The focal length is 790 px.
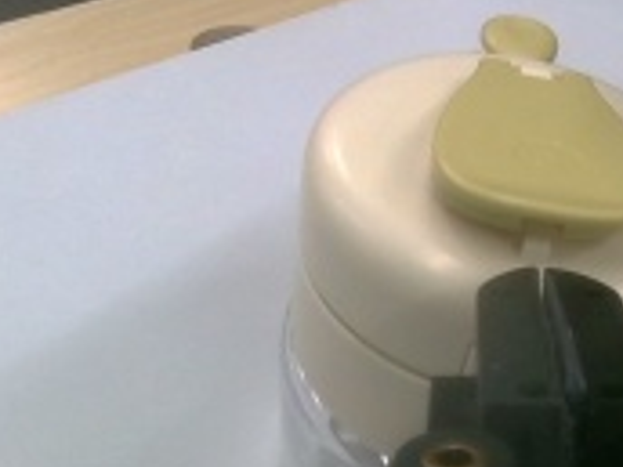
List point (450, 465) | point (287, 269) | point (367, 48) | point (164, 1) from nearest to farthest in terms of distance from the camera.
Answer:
point (450, 465) < point (287, 269) < point (367, 48) < point (164, 1)

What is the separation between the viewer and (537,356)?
0.08 m

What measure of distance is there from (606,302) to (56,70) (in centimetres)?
36.0

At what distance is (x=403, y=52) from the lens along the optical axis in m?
0.40

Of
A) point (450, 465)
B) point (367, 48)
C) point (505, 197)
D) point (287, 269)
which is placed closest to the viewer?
point (450, 465)

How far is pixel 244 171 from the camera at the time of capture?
31.9 cm

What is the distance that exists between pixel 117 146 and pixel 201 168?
3.4 centimetres

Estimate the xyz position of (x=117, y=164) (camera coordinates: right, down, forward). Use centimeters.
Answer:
(-7.0, -2.5, 31.8)

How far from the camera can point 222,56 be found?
38.3 centimetres

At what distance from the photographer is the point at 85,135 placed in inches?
13.02

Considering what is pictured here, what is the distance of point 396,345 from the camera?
10.9cm

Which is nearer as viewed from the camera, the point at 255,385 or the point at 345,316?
the point at 345,316

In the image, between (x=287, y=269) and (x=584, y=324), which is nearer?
(x=584, y=324)

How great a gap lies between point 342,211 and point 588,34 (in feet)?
1.23

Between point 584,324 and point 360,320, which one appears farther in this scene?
point 360,320

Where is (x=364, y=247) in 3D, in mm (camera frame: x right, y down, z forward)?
(7, 2, 104)

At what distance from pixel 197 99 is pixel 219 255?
9.9 cm

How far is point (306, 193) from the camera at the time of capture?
12.2cm

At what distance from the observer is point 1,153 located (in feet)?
1.04

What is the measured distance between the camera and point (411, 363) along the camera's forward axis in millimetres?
109

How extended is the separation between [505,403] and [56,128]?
0.945ft

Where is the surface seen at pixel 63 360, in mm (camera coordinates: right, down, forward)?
(-71, 38, 246)
